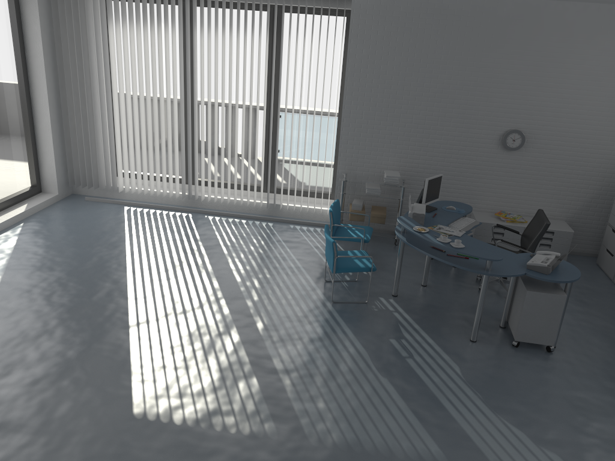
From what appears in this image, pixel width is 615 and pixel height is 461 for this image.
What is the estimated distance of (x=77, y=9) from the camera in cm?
737

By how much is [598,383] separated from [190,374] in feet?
11.5

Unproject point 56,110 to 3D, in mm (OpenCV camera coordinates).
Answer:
(-3662, -1750, 7778)

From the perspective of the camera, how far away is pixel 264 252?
6784 mm

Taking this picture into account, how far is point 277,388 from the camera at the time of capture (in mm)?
4287

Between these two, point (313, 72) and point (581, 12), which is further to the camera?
point (313, 72)

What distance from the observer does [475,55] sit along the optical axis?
6723mm

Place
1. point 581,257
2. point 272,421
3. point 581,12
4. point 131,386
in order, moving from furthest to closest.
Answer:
1. point 581,257
2. point 581,12
3. point 131,386
4. point 272,421

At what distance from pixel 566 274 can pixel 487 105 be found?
9.40 ft

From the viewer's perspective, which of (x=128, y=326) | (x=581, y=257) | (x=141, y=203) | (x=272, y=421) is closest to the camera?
(x=272, y=421)

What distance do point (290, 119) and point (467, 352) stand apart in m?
4.43

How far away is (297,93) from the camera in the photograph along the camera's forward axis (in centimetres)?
778

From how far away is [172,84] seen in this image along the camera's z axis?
7.99 meters

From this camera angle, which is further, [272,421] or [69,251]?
[69,251]

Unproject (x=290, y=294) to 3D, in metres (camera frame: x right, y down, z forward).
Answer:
(-0.18, 0.69, 5.78)

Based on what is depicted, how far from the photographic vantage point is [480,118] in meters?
6.98

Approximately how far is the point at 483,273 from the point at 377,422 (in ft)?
5.60

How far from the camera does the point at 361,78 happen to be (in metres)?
7.01

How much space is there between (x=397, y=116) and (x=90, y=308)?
4464mm

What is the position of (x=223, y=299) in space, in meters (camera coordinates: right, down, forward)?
(-0.88, 0.73, 5.57)

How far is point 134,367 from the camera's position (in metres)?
4.42

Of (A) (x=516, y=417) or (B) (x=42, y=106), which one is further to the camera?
(B) (x=42, y=106)

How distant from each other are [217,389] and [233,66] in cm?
511
